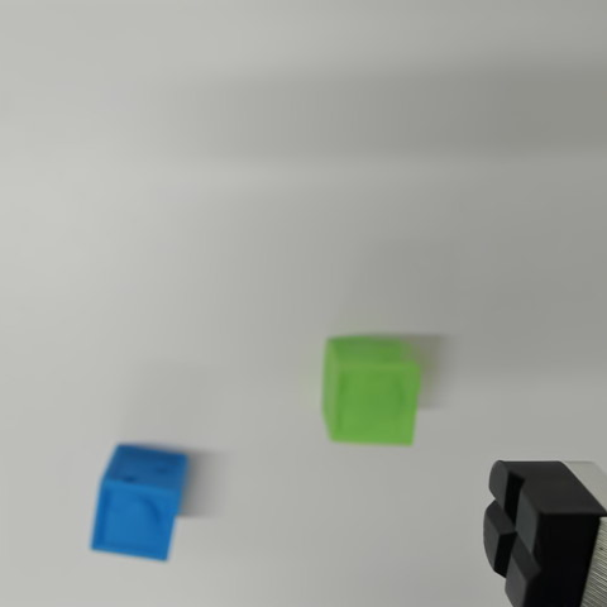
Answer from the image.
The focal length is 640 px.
> Would you mind estimating how wide the blue cube seen at column 143, row 481 is, in cm?
5.4 cm
> Tell me how far into the scene the blue cube seen at column 143, row 481 sits, measured from the camera. Report lengths in cm.
43.9 cm
> Estimate the real-world distance between the blue cube seen at column 143, row 481 and the bright green cube seen at column 371, row 373. Report lengths in cm.
17.1 cm
